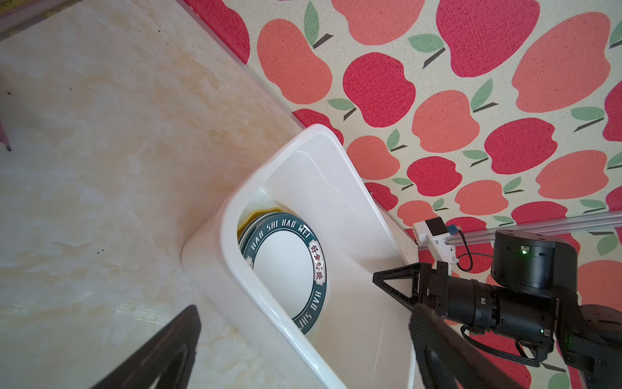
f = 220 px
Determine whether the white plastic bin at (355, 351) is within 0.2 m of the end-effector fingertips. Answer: no
